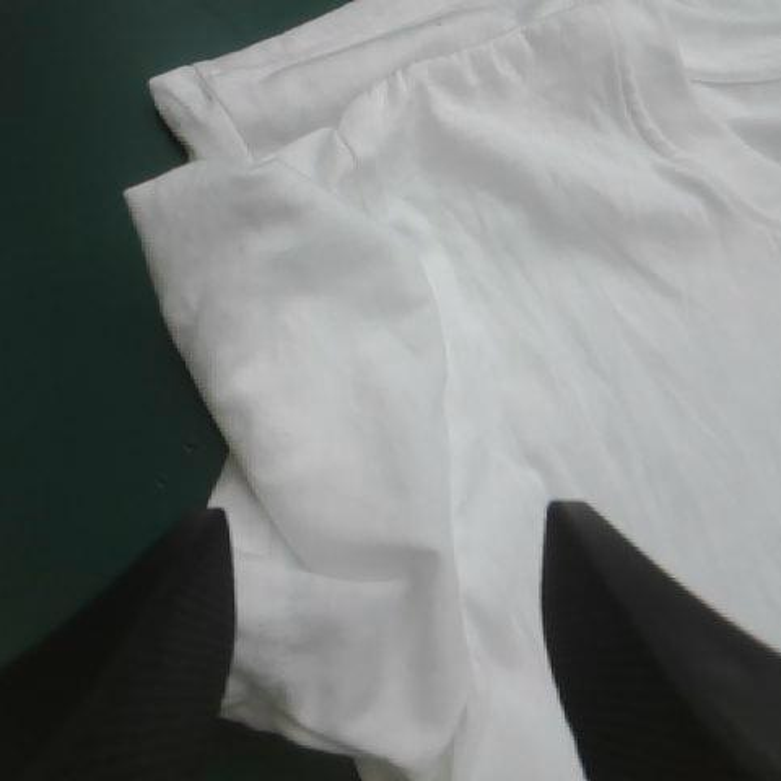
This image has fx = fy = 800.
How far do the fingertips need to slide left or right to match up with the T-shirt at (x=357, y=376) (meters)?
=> 0.008 to the left
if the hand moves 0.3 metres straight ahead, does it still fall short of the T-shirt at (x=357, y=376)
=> Nope
